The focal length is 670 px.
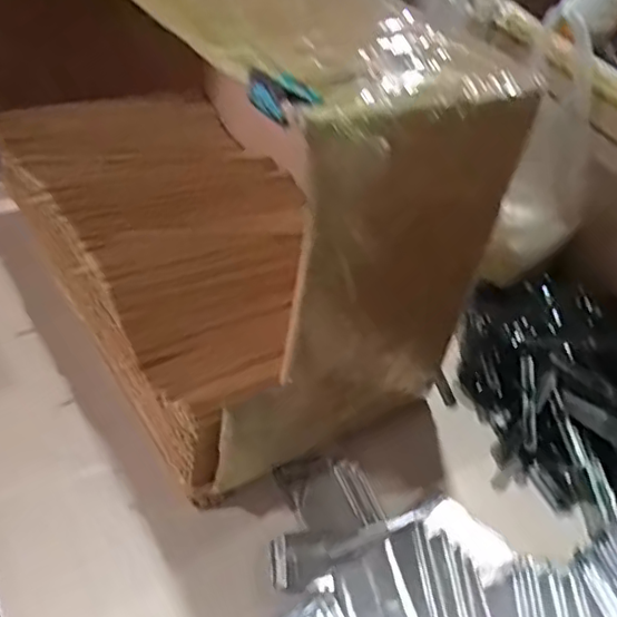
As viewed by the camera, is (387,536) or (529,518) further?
(529,518)

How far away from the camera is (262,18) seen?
3.449 ft

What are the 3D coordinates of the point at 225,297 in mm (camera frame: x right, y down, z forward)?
(-73, -9, 595)

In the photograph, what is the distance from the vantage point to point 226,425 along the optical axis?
45.8cm

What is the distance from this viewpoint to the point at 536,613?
0.418 meters

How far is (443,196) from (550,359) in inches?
9.26

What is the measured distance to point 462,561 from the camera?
0.462 m

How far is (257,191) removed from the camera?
69.5cm

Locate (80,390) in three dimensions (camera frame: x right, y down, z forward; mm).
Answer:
(-223, 81, 657)

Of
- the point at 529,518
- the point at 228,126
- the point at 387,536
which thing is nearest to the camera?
the point at 387,536

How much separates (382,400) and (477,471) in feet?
0.353

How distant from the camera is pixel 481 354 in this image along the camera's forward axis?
680 millimetres

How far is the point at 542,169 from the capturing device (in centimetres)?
70.4

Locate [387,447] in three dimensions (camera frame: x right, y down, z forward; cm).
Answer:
(7.0, 12.4, 58.9)

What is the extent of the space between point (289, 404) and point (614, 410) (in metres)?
0.297

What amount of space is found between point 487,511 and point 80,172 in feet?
1.663

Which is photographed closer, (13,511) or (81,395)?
(13,511)

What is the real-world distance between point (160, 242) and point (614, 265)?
0.442 m

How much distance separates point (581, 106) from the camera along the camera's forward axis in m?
0.652

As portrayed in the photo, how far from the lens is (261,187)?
702 millimetres

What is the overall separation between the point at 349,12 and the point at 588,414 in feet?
2.760

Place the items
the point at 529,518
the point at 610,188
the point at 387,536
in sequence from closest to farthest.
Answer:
the point at 387,536
the point at 529,518
the point at 610,188

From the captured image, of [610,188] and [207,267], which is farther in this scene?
[610,188]
